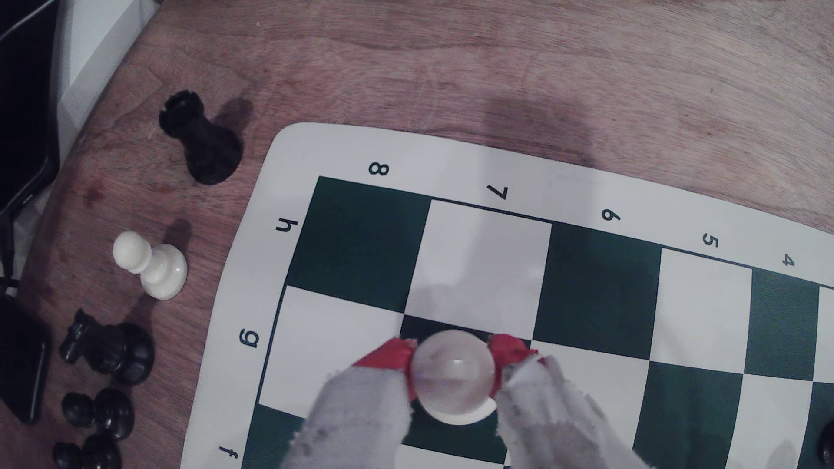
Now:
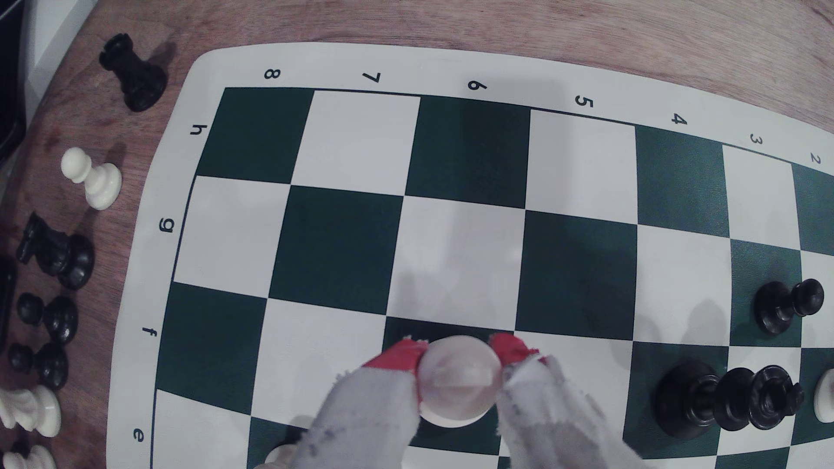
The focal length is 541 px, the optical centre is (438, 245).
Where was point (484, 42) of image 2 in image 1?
[616, 160]
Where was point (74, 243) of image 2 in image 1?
[128, 335]
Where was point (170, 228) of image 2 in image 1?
[253, 342]
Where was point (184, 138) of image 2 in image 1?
[269, 233]
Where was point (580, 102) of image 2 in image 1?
[707, 241]
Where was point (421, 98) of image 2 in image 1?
[553, 225]
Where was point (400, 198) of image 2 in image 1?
[527, 343]
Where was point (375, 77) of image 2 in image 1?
[502, 192]
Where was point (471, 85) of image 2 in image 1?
[604, 214]
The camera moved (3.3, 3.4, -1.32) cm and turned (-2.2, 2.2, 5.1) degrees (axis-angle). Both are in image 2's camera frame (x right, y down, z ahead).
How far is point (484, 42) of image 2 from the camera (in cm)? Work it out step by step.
In image 1: (616, 160)
Lens distortion: too large to triangulate
Estimated depth: about 18.1 cm
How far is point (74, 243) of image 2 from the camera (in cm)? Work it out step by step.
In image 1: (128, 335)
Lens distortion: too large to triangulate
Estimated depth: about 15.3 cm
